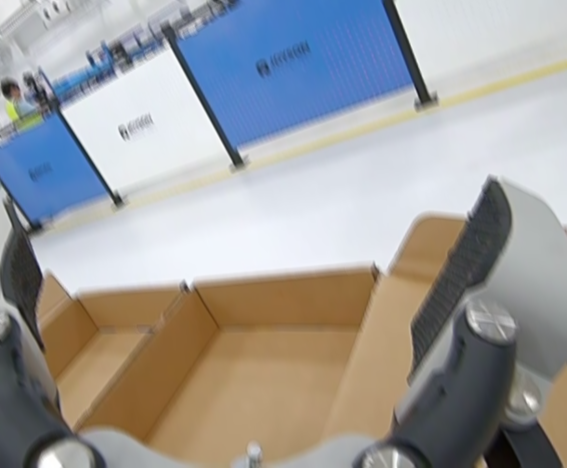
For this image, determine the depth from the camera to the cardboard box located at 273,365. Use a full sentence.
The scene depth at the cardboard box located at 273,365 is 1.5 feet.
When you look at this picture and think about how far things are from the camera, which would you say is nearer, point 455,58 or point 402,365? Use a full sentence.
Between point 455,58 and point 402,365, the one more in the foreground is point 402,365.
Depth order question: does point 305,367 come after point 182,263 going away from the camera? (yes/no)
No.
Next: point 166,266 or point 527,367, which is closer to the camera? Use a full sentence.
Between point 166,266 and point 527,367, the one closer to the camera is point 527,367.
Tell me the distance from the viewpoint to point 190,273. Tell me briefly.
From the lens, point 190,273 is about 7.0 feet away.
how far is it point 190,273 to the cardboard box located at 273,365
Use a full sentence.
Point 190,273 and the cardboard box located at 273,365 are 5.7 feet apart.
